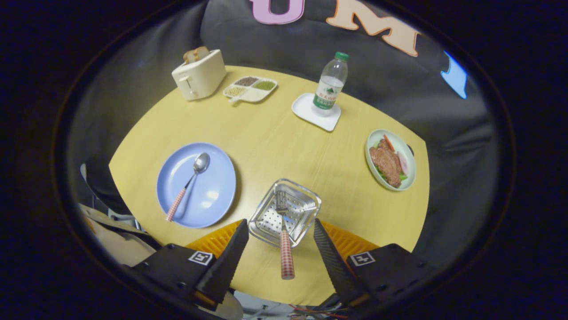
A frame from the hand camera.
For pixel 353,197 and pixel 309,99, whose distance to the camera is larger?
pixel 309,99
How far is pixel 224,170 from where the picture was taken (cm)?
29.8
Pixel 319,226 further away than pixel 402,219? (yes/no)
no
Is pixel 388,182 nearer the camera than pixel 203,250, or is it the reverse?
pixel 203,250
